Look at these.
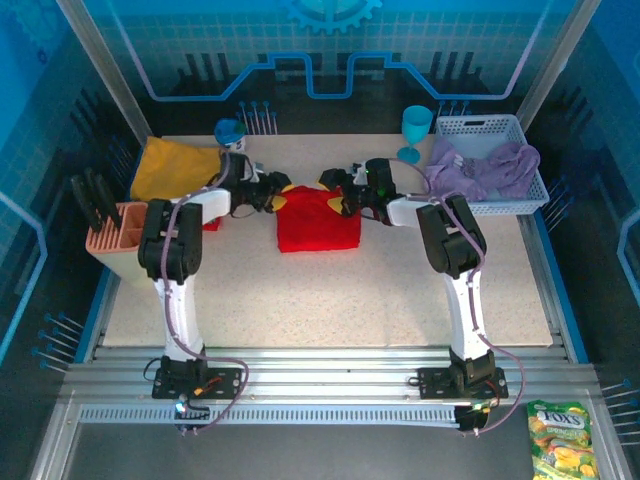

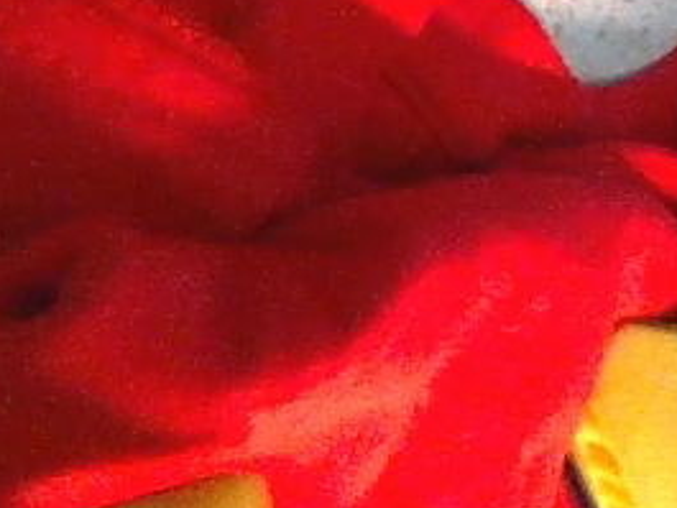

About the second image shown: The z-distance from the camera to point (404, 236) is 0.12 meters.
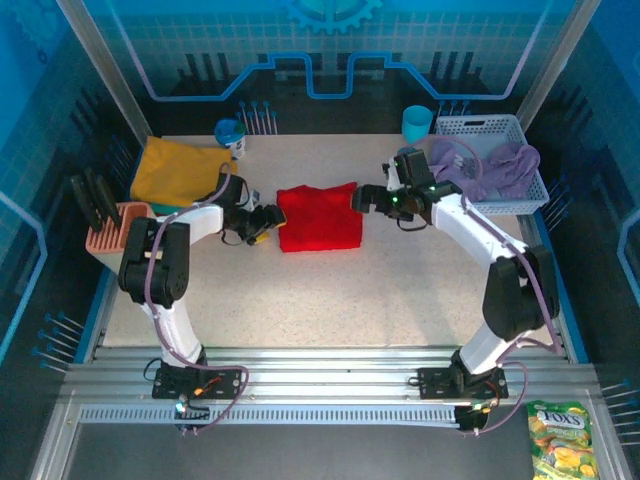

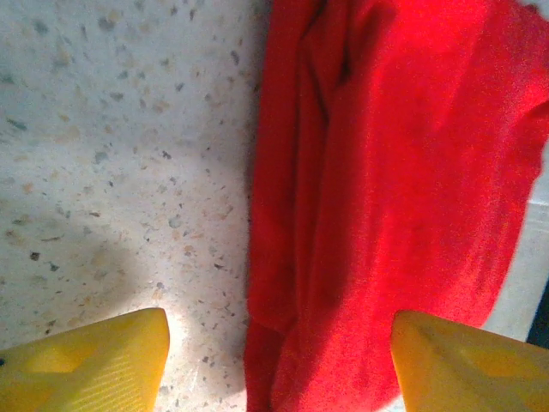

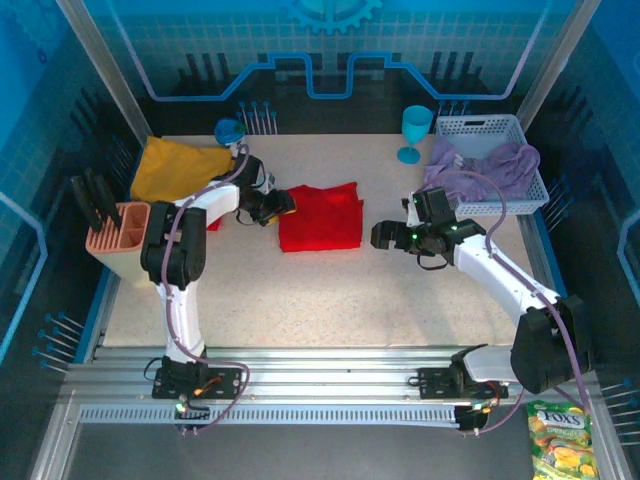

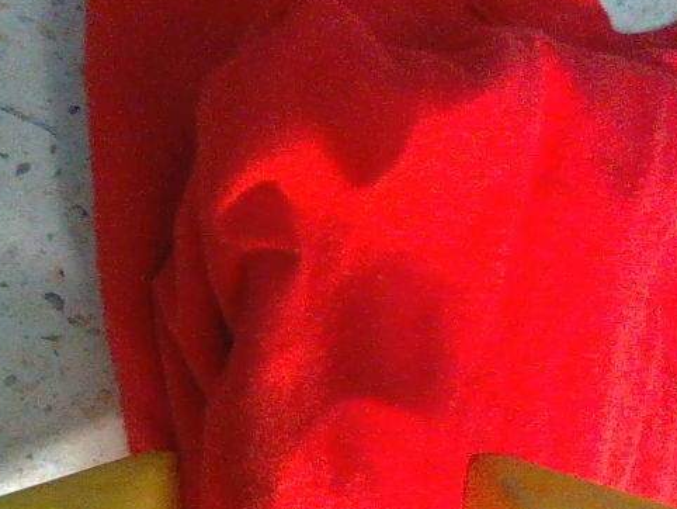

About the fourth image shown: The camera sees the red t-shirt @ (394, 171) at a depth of 0.12 meters.
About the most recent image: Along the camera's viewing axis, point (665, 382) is 0.18 meters out.
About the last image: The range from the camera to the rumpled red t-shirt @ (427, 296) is 0.10 meters.
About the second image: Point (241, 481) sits 0.09 meters from the camera.
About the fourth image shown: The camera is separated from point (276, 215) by 0.11 meters.
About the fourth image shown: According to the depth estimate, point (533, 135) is 0.20 meters from the camera.
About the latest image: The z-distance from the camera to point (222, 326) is 0.08 meters.
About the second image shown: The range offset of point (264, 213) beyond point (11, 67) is 0.02 meters.
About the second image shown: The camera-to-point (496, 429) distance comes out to 0.16 meters.
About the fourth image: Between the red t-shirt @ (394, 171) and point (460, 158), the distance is 0.04 meters.
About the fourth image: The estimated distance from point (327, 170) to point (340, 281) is 0.03 meters.
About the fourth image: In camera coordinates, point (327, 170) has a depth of 0.09 meters.
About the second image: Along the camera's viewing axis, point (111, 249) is 0.10 meters out.
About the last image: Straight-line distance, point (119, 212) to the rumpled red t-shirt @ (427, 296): 0.06 meters.
